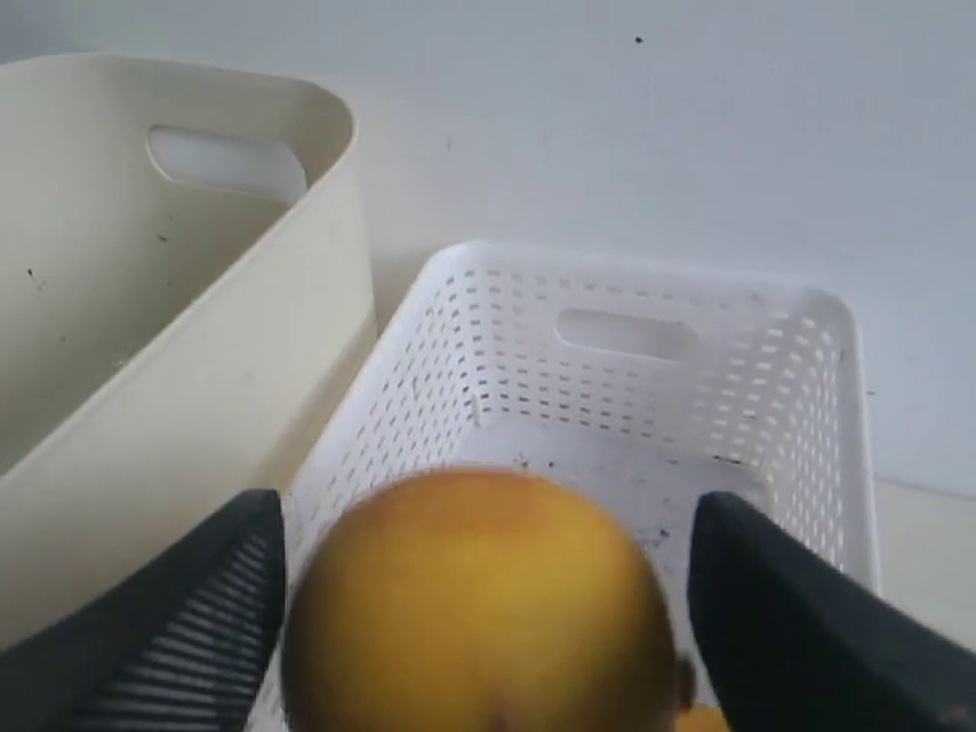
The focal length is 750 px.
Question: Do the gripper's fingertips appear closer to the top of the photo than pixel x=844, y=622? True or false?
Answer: True.

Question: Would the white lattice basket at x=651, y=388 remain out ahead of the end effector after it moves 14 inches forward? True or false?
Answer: False.

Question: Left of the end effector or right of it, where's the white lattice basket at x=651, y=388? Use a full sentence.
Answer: With respect to the fingers, the white lattice basket at x=651, y=388 is located on the right.

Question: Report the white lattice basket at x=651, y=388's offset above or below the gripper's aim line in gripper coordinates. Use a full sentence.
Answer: The up/down offset of the white lattice basket at x=651, y=388 from the tool axis, in the gripper's frame, is 1.9 inches down.

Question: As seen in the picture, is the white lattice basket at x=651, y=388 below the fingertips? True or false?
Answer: False.

